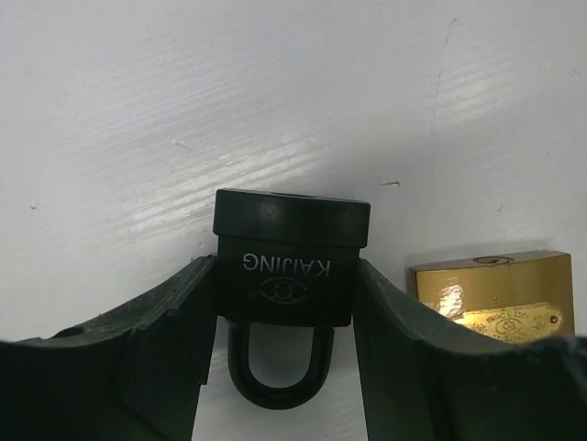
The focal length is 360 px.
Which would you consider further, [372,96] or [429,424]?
[372,96]

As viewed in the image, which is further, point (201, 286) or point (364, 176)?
point (364, 176)

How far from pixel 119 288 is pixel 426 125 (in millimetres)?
149

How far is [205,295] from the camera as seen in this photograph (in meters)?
0.12

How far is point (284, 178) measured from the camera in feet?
0.50

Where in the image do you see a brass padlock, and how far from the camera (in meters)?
[495,294], 0.144 meters

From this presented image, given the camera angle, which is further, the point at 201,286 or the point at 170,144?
the point at 170,144

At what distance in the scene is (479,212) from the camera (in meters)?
0.16

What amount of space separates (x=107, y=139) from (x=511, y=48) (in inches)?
6.97

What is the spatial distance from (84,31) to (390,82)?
12.9cm

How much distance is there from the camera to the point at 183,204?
0.498 feet

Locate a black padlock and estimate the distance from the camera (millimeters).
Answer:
[292,248], 129 millimeters

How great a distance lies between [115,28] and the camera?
0.15 meters

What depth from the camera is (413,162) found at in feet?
0.51

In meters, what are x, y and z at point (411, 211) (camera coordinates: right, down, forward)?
(0.050, -0.005, 0.156)

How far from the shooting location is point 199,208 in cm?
15.2

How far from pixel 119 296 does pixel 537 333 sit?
0.574 ft

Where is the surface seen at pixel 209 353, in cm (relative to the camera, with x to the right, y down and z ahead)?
(-3.1, 4.6, 12.7)

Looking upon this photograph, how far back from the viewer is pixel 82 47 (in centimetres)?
14.6
